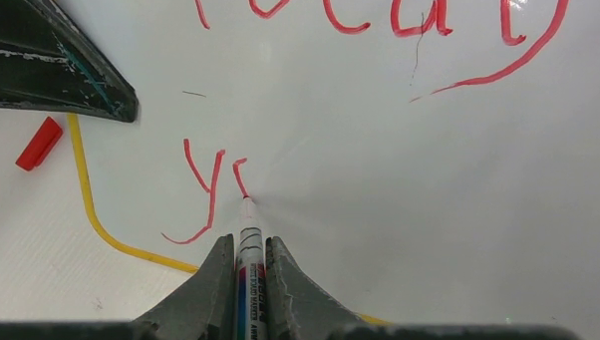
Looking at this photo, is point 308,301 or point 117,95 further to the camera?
point 117,95

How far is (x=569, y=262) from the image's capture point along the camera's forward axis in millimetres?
185

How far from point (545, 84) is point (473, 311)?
109 mm

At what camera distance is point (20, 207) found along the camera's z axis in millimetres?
284

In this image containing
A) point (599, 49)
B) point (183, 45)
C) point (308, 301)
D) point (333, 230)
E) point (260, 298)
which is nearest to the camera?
point (308, 301)

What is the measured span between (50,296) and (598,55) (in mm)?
301

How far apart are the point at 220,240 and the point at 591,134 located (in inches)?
5.23

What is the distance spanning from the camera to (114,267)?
0.869 feet

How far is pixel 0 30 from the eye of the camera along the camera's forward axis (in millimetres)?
169

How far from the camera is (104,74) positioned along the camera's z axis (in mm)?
187

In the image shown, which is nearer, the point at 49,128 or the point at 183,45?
the point at 183,45

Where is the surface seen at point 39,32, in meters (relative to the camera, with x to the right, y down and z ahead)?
(-0.110, -0.058, 0.173)

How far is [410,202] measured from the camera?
18.9cm

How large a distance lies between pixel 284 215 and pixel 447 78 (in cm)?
9.4

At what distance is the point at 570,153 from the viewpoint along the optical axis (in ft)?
0.54

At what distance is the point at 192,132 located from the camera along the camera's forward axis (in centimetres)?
20.0

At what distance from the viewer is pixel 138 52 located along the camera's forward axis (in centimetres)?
18.8

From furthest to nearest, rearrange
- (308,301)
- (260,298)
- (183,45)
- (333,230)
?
(333,230), (183,45), (260,298), (308,301)

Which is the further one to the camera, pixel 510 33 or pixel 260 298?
pixel 510 33

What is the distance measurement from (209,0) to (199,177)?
0.08m

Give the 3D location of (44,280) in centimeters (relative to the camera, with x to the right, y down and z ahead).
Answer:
(-16.7, 7.2, 26.2)

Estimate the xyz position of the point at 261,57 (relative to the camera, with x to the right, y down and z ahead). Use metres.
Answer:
(-0.016, -0.045, 0.176)
